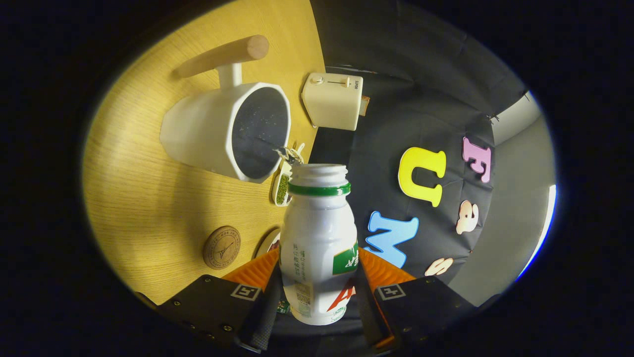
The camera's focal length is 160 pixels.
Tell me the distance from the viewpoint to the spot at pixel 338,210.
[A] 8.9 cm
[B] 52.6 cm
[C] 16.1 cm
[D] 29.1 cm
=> A
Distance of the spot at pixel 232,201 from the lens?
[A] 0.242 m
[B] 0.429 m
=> A
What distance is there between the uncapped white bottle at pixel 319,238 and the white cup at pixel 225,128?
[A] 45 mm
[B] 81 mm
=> B
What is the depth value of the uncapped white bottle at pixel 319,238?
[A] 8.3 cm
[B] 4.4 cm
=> A
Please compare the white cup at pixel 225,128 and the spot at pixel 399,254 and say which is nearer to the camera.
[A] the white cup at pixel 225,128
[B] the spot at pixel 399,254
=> A
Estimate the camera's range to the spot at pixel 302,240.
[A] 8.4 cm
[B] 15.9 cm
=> A
